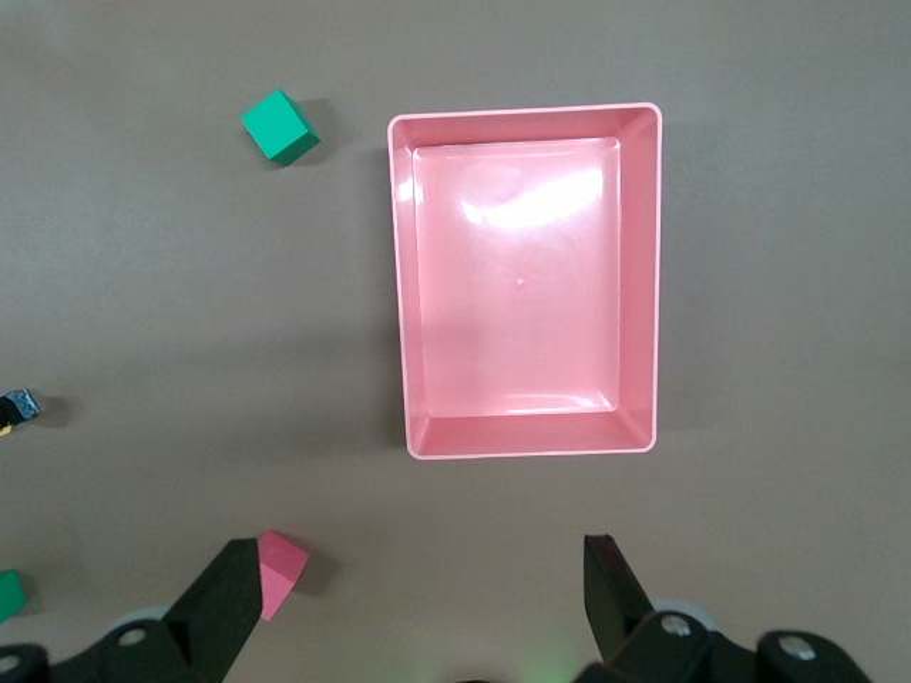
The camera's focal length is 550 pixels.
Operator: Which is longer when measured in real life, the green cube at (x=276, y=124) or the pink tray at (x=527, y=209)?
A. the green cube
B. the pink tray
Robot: B
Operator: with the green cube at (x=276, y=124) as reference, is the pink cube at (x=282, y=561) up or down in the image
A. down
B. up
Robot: A
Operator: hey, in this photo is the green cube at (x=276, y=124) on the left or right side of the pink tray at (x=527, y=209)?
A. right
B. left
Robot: B
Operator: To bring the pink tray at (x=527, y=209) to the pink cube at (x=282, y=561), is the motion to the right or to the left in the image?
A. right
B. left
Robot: B
